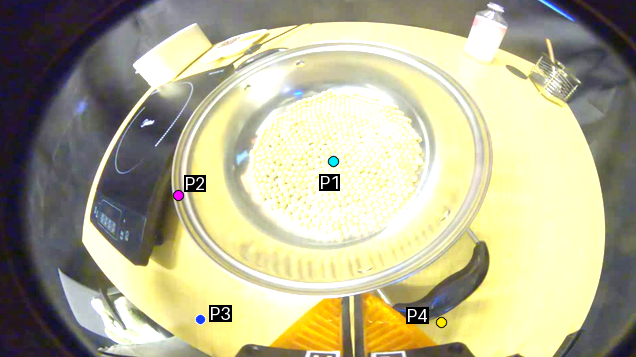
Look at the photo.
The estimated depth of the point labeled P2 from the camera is 0.160m.
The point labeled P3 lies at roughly 0.177m from the camera.
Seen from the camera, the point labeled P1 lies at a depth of 0.211m.
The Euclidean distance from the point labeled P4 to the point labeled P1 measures 0.212m.
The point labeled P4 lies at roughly 0.132m from the camera.
